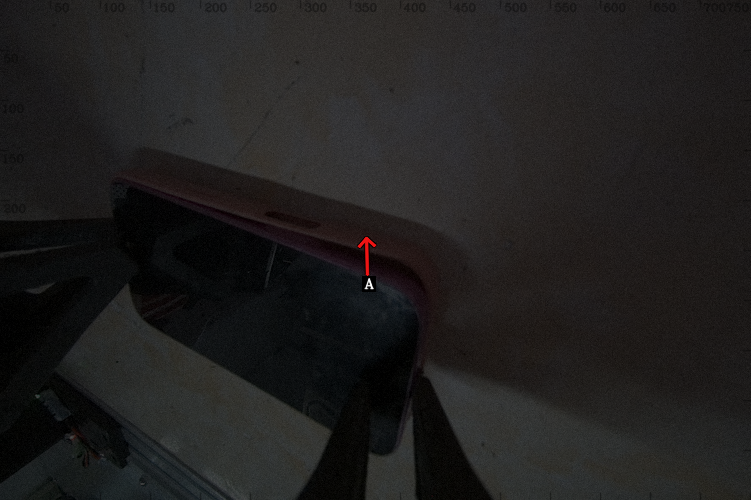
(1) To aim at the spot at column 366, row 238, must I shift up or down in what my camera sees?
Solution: Up.
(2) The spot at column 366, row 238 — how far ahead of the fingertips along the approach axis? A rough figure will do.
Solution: About 2 cm.
